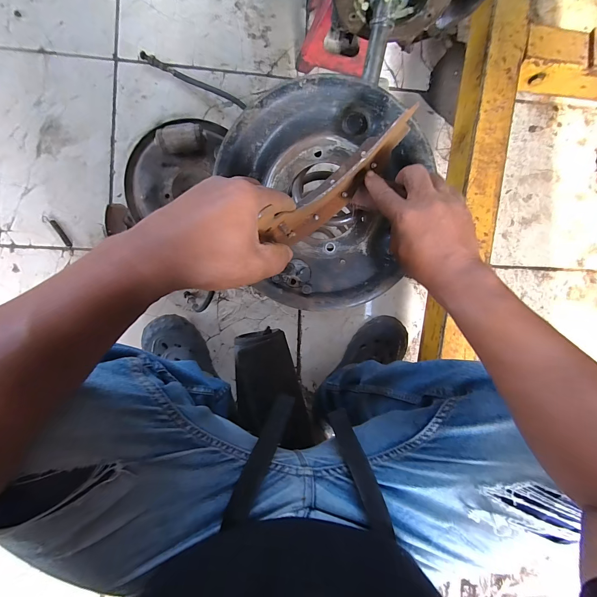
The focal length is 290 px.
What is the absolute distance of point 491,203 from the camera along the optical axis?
51.7 cm

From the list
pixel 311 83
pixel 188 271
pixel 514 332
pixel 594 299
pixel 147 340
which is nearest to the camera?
pixel 188 271

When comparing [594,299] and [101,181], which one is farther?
[594,299]

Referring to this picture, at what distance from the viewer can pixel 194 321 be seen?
0.628 metres

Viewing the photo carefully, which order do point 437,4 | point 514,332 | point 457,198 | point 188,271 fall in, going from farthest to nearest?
point 437,4
point 457,198
point 514,332
point 188,271

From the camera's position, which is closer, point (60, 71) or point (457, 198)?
point (457, 198)

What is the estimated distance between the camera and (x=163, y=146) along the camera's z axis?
54.0cm

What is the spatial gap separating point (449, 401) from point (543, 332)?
0.405 feet

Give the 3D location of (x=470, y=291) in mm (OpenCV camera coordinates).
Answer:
(155, -6, 262)

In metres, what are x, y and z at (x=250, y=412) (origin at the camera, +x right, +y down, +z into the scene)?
(-0.076, 0.180, 0.456)

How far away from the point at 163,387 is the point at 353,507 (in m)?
0.241

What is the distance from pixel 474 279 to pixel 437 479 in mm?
210

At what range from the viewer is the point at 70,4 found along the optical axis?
585 mm

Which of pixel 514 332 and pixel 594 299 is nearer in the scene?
pixel 514 332

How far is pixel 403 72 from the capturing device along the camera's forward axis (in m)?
0.670

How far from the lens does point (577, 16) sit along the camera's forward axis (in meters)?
0.698

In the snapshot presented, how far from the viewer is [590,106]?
0.705 metres

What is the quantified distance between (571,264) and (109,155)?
1097 millimetres

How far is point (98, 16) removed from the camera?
592 mm

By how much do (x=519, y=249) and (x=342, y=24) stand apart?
621 millimetres

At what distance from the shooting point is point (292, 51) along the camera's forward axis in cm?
64.2

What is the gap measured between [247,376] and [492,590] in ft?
2.727

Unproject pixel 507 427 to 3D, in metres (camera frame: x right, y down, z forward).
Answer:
(0.206, 0.127, 0.284)
